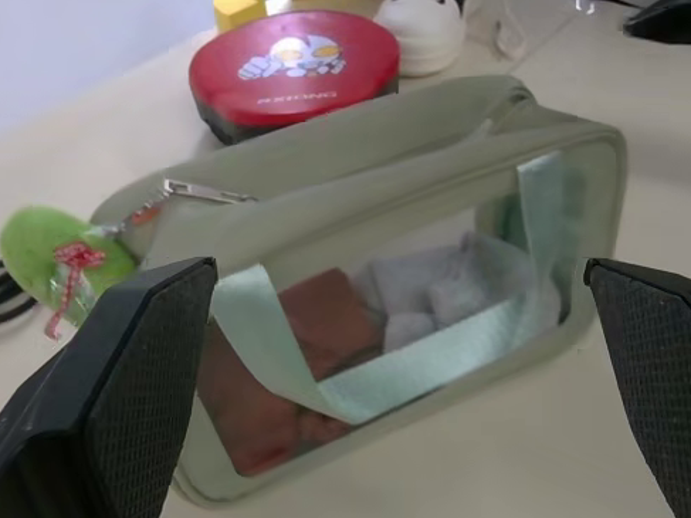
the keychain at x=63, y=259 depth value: 233 millimetres
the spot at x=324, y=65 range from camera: 487 millimetres
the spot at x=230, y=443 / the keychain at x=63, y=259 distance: 115 millimetres
